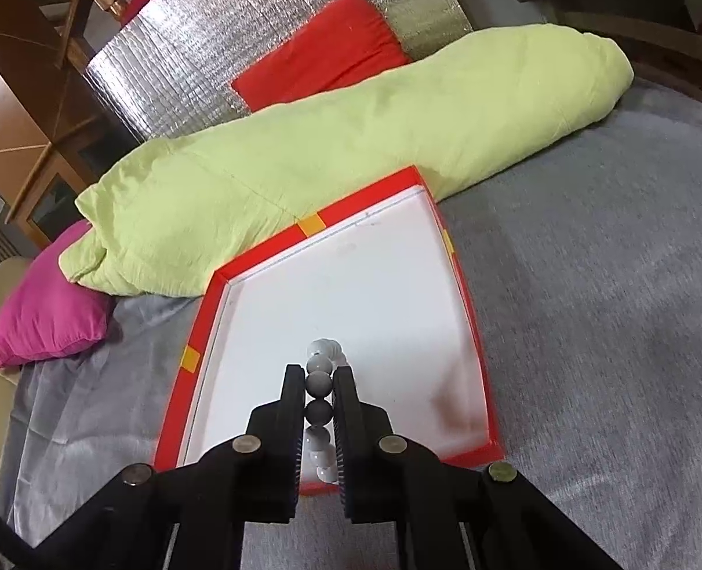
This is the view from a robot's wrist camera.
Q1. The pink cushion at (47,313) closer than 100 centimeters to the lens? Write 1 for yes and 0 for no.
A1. 1

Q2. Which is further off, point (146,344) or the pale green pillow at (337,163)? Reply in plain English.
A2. Of point (146,344) and the pale green pillow at (337,163), the more remote from the camera is point (146,344).

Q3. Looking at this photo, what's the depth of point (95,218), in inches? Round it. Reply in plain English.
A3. In camera coordinates, point (95,218) has a depth of 18 inches.

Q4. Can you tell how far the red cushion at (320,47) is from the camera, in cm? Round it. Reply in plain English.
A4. Relative to the camera, the red cushion at (320,47) sits at a depth of 69 centimeters.

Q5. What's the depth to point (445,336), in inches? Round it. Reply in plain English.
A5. From the lens, point (445,336) is about 9 inches away.

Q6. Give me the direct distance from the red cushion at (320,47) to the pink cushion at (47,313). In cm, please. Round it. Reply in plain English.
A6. The distance separating the red cushion at (320,47) and the pink cushion at (47,313) is roughly 83 centimeters.

